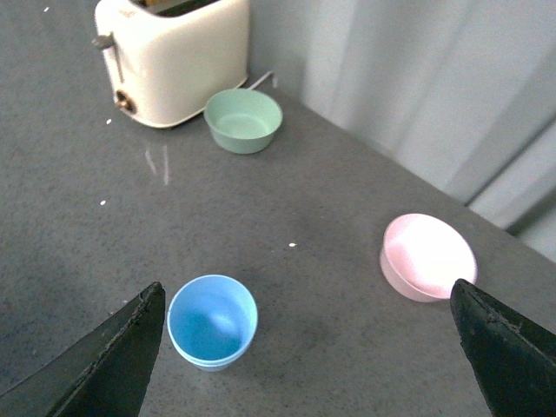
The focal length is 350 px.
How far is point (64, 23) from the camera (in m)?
0.702
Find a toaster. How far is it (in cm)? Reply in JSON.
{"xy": [172, 52], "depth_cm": 47.4}
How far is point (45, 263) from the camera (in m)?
0.401
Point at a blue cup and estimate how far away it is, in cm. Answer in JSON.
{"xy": [213, 317], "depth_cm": 36.1}
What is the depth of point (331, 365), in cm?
38.6
